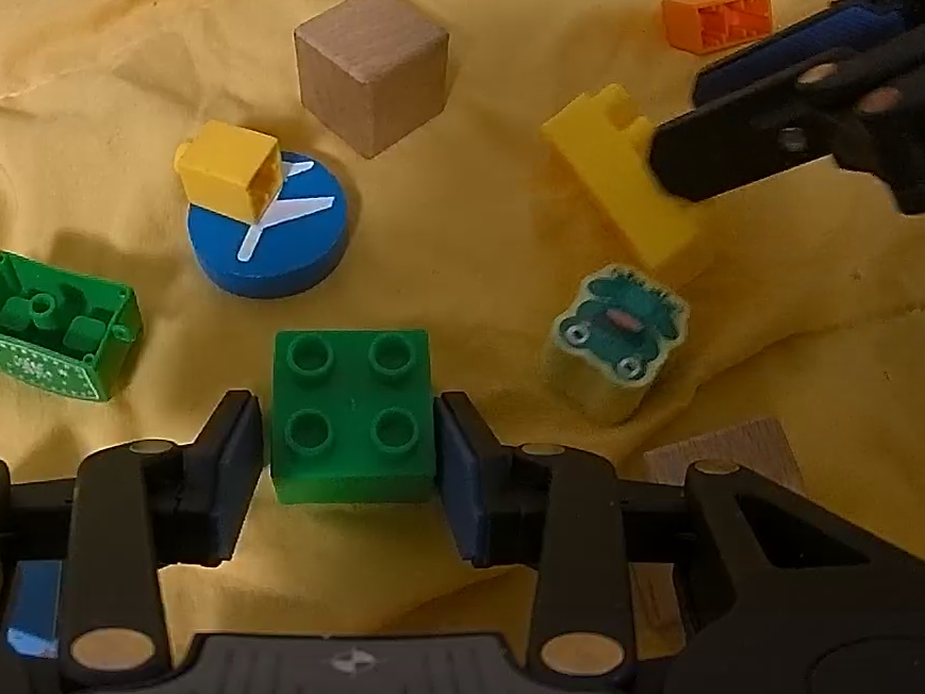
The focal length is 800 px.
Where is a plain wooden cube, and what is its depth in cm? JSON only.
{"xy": [370, 68], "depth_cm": 18.8}
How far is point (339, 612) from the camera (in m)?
0.14
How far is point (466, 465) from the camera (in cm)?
11.3
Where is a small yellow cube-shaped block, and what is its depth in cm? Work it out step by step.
Position in the image: (230, 169)
Opposite edges: (175, 152), (277, 186)
Apparent size = sqrt((277 - 175)**2 + (186 - 152)**2) = 108 px
True size ~ 2.5 cm
Depth = focal length * true size / apparent size = 800 * 2.5 / 108 = 18.5 cm
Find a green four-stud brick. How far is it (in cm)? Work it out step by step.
Position in the image: (352, 417)
Opposite edges: (350, 331), (352, 505)
Apparent size = sqrt((352 - 350)**2 + (505 - 331)**2) = 174 px
True size ~ 3.3 cm
Depth = focal length * true size / apparent size = 800 * 3.3 / 174 = 15.2 cm
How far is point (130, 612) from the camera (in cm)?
6.5
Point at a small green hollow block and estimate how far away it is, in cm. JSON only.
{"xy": [49, 327], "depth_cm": 16.0}
